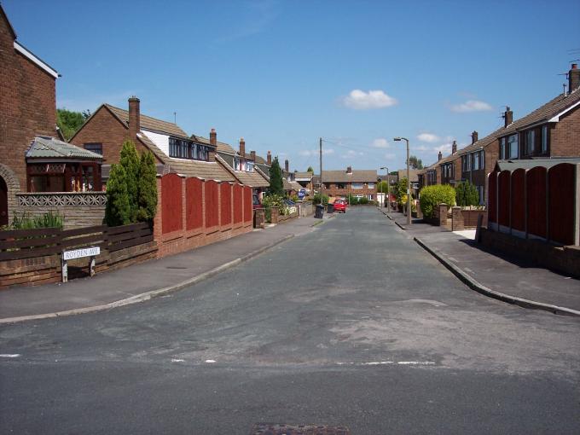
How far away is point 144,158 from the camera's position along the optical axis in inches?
720

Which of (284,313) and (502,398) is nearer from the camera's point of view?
(502,398)

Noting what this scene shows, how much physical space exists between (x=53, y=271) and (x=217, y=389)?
8.37 metres

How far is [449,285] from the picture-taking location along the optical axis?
13.8 meters

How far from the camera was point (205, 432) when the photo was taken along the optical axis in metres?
4.87

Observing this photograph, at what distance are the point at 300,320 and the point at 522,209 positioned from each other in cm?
1201

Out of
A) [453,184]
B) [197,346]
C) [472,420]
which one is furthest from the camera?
[453,184]

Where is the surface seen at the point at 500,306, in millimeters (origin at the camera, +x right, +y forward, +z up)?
(3892, 10977, -1650)

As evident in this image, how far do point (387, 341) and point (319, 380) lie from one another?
6.78 feet

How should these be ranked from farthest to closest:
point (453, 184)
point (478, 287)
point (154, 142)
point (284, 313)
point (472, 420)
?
point (453, 184) > point (154, 142) > point (478, 287) > point (284, 313) > point (472, 420)

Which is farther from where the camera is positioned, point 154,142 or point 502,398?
point 154,142

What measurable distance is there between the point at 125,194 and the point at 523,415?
1437cm

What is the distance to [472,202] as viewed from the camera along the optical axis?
44438 millimetres

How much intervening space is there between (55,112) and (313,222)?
85.8 feet

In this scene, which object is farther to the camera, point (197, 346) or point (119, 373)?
point (197, 346)

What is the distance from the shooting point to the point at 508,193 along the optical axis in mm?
20797

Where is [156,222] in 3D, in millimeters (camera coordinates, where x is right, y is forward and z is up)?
(-4213, 18719, -148)

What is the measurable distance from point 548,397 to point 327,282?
8.42 m

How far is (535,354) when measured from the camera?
7.36 meters

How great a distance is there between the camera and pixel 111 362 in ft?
23.4

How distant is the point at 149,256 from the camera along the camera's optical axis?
18031 millimetres

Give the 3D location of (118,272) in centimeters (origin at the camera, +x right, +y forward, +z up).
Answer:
(-430, 1492, -138)

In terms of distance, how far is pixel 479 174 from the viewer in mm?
56562
